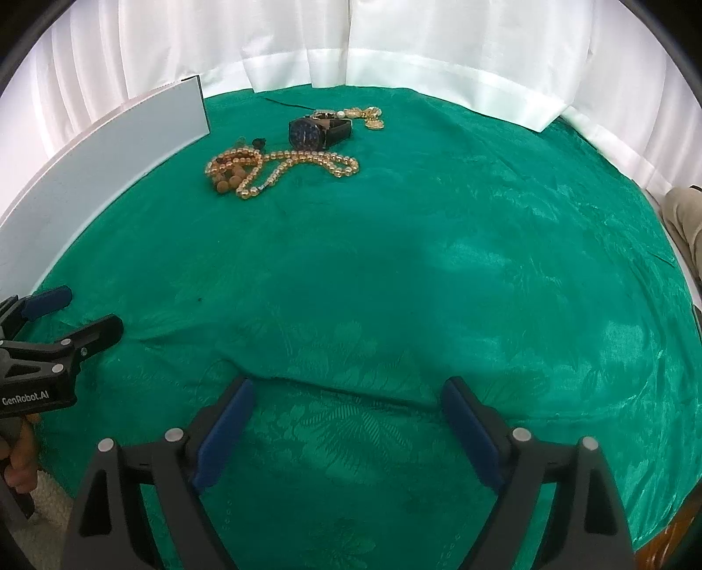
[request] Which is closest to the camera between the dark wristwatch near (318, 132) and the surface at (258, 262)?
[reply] surface at (258, 262)
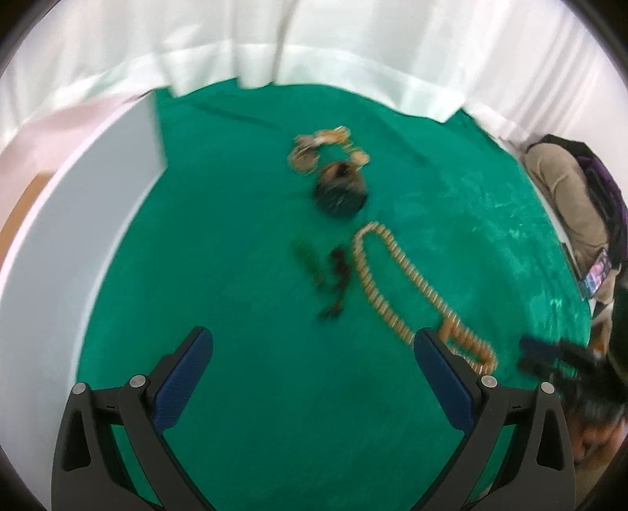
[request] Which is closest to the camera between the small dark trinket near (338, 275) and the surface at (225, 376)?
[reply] surface at (225, 376)
